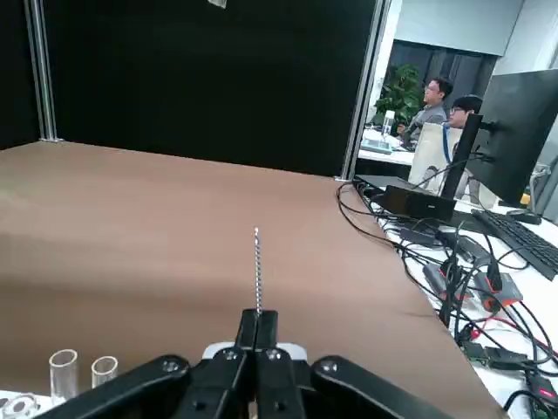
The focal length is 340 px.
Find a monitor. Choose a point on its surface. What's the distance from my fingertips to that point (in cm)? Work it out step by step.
Where the fingertips would meet: pixel (261, 329), depth ≈ 15.6 cm
Monitor: pixel (520, 104), depth ≈ 86.1 cm
Ahead = object depth − fingertip depth = 86.1 − 15.6 = 70.5 cm
Right of the fingertips ≈ 62.6 cm
Down from the fingertips ≈ -32.9 cm
Straight-line distance = √(ahead² + right² + down²) = √(70.5² + 62.6² + (-32.9)²) = 99.9 cm
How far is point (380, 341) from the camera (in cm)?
49.9
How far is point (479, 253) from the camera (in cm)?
79.9
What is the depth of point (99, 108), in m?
1.254
